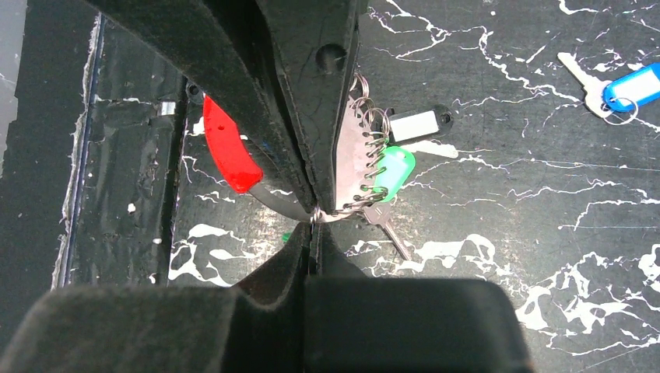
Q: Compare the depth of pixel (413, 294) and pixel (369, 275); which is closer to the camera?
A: Pixel (413, 294) is closest.
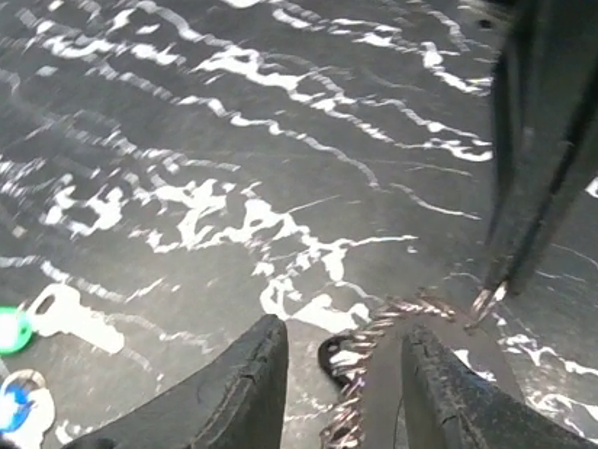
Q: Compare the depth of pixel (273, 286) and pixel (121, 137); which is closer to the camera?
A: Pixel (273, 286) is closest.
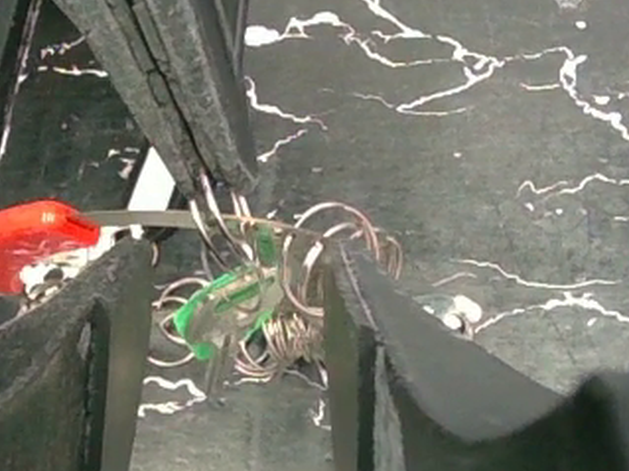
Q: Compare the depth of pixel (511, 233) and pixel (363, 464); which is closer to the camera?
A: Pixel (363, 464) is closest.
